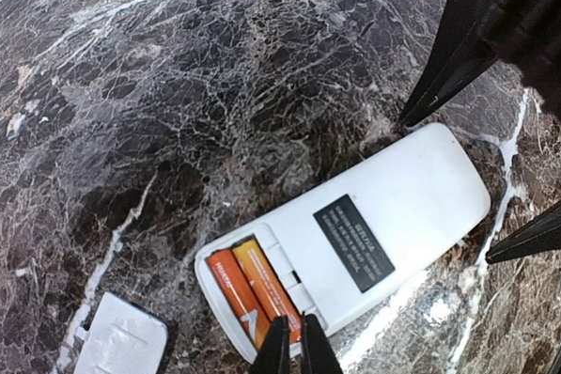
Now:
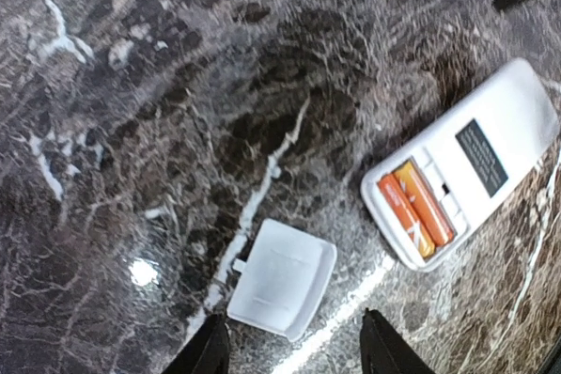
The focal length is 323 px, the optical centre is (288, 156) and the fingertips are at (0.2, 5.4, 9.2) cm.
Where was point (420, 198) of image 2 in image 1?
[260, 284]
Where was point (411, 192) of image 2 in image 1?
[250, 275]
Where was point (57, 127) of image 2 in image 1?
out of view
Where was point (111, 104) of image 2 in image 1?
[2, 171]
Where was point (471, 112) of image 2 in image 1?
[345, 186]
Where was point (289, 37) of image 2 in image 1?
[148, 110]
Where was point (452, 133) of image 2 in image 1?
[311, 211]
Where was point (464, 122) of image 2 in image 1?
[332, 198]
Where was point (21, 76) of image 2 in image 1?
out of view
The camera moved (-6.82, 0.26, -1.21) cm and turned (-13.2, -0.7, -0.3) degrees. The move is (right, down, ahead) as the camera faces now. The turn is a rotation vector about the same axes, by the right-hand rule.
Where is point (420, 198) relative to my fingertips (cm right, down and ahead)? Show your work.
Same point in image 1: (260, 284)
Lens distortion: small
Without the rotation = (260, 284) rotated by (13.2, 0.7, 0.3) degrees = (265, 204)
Disparity in x = 265 - 420 = -155 px
Pixels from centre = 265 - 288 = -23 px
Depth = (focal length * move right - pixels from centre * move ahead) / disparity = (323 * (-6.82) - (-23) * (-1.21)) / (-155) = (-2202.86 - 27.83) / (-155) = -2230.69 / (-155) = 14.4 cm
Right of the camera ~ 6.3 cm
Down from the camera ~ 2.0 cm
Offset = (right, down, depth) - fingertips = (6.3, 2.0, 14.4) - (0.2, 5.4, 9.2) = (6.1, -3.4, 5.2) cm
If I closed now, would that point be between the fingertips? no
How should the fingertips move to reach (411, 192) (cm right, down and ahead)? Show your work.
Same point in image 1: (250, 275)
Lens distortion: small
Without the rotation = (250, 275) rotated by (13.2, 0.7, 0.3) degrees = (256, 196)
Disparity in x = 256 - 411 = -155 px
Pixels from centre = 256 - 288 = -32 px
Depth = (focal length * move right - pixels from centre * move ahead) / disparity = (323 * (-6.82) - (-32) * (-1.21)) / (-155) = (-2202.86 - 38.72) / (-155) = -2241.58 / (-155) = 14.5 cm
Right of the camera ~ 5.8 cm
Down from the camera ~ 1.7 cm
Offset = (right, down, depth) - fingertips = (5.8, 1.7, 14.5) - (0.2, 5.4, 9.2) = (5.6, -3.7, 5.3) cm
If I closed now, would that point be between the fingertips? no
